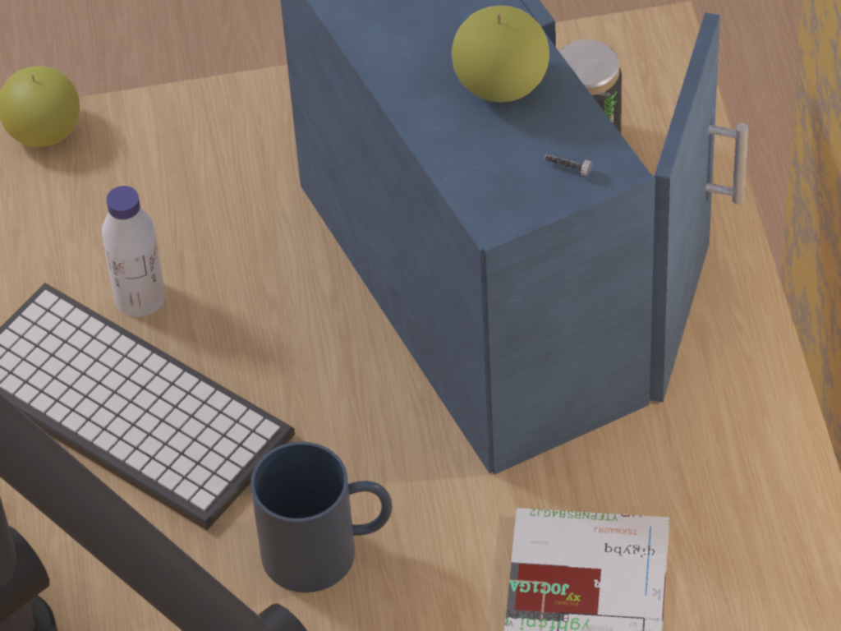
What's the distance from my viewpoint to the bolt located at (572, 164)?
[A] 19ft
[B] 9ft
[B]
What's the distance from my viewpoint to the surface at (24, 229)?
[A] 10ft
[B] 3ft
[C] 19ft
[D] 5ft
[A]
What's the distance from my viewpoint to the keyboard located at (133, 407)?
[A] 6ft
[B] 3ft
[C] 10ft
[C]
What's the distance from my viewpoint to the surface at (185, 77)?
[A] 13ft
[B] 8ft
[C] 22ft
[A]
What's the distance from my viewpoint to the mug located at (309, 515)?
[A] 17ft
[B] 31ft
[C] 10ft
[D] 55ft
[C]
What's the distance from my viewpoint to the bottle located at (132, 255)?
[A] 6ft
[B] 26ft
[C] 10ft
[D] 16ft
[C]
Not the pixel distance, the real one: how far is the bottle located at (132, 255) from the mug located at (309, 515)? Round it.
1ft
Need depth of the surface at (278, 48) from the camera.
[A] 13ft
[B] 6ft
[A]
